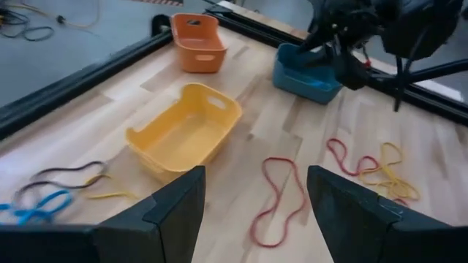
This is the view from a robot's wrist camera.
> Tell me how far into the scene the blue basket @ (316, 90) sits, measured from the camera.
~47.3 cm
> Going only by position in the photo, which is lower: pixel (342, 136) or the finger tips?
the finger tips
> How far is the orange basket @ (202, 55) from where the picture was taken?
~45.2 cm
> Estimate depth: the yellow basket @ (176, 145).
~35.5 cm
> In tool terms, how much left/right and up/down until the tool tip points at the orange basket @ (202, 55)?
7.6 cm to the left, then 4.2 cm up
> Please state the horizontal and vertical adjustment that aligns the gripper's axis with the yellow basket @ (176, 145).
10.0 cm to the left, then 8.1 cm down
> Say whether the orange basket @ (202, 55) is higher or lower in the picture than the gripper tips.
higher
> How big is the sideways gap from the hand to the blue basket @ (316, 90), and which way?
14.9 cm to the right
